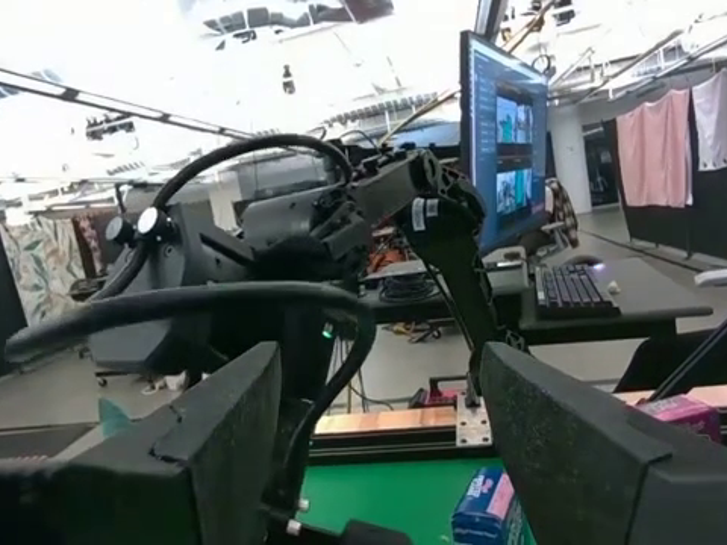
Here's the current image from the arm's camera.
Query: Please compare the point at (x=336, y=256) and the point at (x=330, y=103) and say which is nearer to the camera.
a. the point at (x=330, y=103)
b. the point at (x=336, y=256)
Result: b
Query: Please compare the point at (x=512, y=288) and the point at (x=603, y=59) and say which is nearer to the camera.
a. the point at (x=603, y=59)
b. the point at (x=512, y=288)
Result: b
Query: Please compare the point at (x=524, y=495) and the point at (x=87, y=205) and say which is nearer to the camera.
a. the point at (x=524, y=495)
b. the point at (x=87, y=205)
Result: a
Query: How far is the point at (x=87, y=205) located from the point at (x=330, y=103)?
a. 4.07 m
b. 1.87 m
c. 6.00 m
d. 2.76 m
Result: d
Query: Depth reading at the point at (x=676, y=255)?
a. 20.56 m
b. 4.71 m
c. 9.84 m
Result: b
